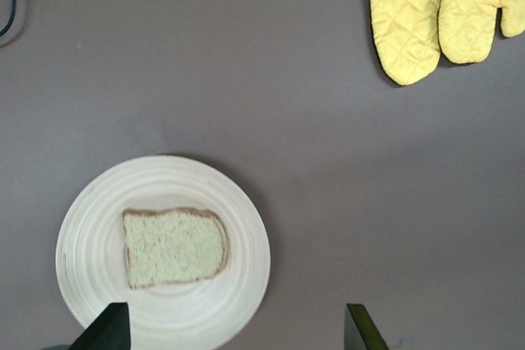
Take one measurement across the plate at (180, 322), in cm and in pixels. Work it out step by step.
Physical size ≈ 30.3 cm
Edge pixels: (75, 201), (254, 313)
Size in pixels = √((254 − 75)² + (313 − 201)²) = 211 px
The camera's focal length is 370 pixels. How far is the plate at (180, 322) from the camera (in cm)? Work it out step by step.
Distance = focal length × physical size ÷ size in pixels = 370 × 30.3 ÷ 211 = 53.1 cm
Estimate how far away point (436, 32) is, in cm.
53.9
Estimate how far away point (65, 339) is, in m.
0.56
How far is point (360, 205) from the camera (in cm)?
57.7
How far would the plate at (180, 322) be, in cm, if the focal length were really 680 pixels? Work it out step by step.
Distance = focal length × physical size ÷ size in pixels = 680 × 30.3 ÷ 211 = 97.6 cm
